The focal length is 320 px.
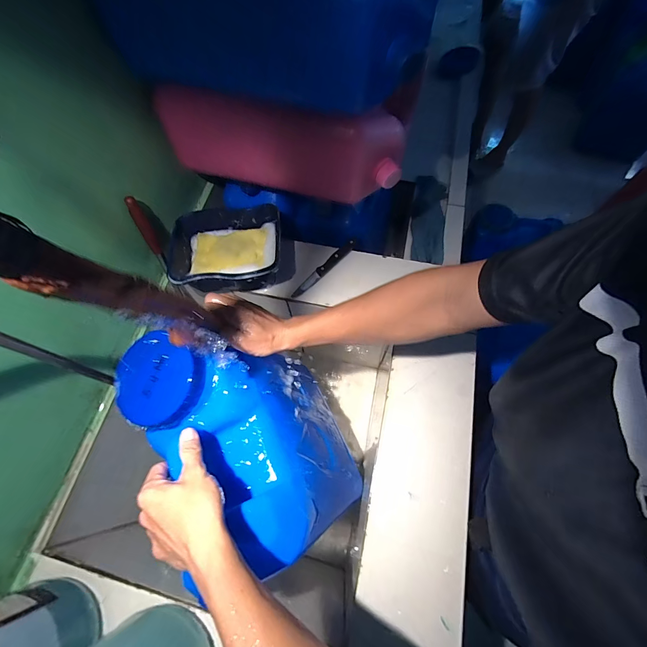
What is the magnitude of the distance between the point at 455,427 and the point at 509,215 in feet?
3.400

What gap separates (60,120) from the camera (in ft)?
1.393

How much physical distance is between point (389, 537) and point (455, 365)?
288 millimetres

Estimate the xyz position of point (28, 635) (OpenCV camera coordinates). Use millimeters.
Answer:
(-320, 339, 349)

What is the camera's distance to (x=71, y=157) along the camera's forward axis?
1.432 feet

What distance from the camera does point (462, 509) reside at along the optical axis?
1.559 ft

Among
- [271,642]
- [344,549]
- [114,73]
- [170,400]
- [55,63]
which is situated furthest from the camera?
[344,549]

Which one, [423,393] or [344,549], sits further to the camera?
[344,549]

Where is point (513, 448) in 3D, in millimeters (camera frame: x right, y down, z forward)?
(212, 139, 359)

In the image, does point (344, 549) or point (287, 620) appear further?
point (344, 549)

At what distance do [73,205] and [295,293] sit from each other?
14.25 inches

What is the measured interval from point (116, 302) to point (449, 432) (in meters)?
0.497

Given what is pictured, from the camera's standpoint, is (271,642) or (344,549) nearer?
(271,642)

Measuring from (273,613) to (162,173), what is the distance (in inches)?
26.17

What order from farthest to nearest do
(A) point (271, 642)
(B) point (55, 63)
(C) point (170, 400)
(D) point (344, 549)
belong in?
(D) point (344, 549)
(B) point (55, 63)
(C) point (170, 400)
(A) point (271, 642)

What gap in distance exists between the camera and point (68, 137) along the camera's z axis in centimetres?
43.2

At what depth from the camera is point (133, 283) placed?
253 mm

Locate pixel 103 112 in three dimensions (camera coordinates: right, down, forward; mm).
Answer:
(-336, -322, 492)

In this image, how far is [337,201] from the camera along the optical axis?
62.8 cm

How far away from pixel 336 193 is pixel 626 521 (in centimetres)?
57.8

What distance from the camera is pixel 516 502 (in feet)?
1.107

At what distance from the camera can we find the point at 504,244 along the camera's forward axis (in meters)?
1.275

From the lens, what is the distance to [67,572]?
1.560ft
